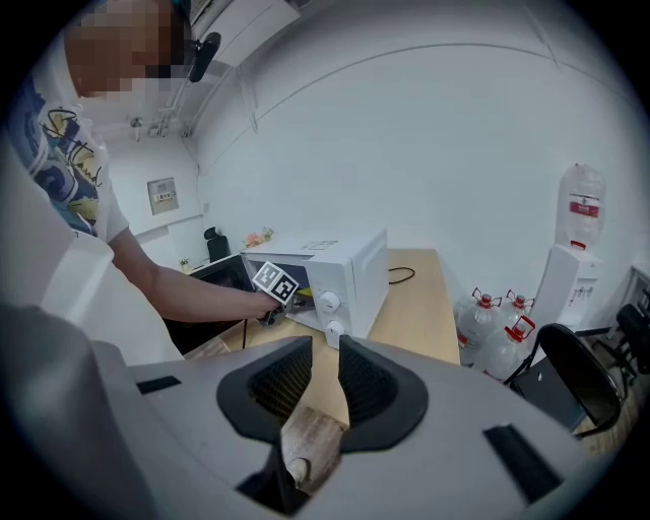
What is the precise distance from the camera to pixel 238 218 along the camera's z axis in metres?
1.777

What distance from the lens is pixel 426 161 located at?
70.4 cm

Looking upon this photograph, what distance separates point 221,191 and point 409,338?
97.39 inches

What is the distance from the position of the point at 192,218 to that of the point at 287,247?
2848mm

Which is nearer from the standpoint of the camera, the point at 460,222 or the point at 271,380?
the point at 271,380

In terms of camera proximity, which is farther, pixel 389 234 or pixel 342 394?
pixel 389 234

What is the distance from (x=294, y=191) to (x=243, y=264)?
36.84 inches

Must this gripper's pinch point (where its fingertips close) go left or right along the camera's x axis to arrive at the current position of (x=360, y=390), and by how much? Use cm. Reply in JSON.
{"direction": "right", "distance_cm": 2.8}

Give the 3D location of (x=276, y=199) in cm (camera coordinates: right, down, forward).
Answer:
(-45.7, -56.7, 134.5)

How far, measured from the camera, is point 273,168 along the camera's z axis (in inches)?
48.76

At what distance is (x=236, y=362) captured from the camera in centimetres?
6.3

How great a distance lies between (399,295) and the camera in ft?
1.722

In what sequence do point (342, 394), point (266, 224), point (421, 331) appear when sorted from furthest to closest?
point (266, 224) → point (421, 331) → point (342, 394)

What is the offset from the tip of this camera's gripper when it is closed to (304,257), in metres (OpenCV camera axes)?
(-0.040, -0.059, 0.228)

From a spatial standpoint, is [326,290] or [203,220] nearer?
[326,290]

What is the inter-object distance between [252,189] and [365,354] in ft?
5.911

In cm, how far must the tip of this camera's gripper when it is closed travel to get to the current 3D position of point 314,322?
33.5

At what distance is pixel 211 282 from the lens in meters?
0.440

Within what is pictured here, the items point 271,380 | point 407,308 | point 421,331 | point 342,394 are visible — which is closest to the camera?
point 271,380

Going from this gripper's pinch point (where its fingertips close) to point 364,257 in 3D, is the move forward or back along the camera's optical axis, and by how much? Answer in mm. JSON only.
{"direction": "forward", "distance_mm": 202}

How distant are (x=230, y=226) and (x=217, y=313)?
82.77 inches

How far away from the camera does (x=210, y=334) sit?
0.428 m

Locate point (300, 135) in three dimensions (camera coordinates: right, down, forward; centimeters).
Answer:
(-20.1, -98.5, 100.8)

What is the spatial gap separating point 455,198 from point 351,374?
3.430 feet

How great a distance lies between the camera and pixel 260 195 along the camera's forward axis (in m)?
1.438

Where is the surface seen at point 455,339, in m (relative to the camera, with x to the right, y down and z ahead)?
(0.328, 0.201, 0.292)

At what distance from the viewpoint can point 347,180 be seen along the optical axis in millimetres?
978
